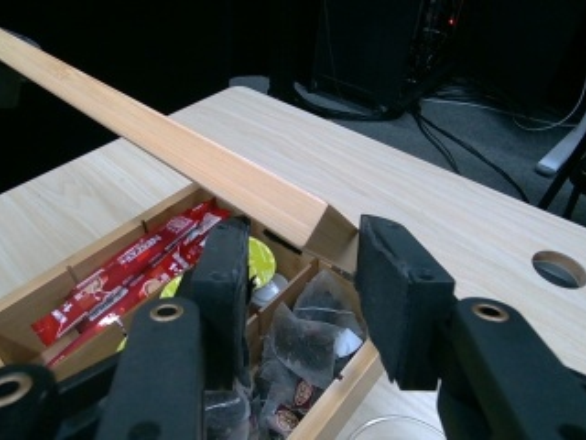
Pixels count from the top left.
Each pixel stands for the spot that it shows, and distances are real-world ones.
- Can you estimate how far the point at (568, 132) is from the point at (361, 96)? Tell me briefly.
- ~3.1 ft
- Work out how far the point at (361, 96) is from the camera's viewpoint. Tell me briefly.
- About 6.2 ft from the camera.
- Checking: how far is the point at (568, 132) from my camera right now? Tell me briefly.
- Around 6.1 ft.
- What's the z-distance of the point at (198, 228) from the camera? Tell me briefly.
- It's about 1.1 ft away.
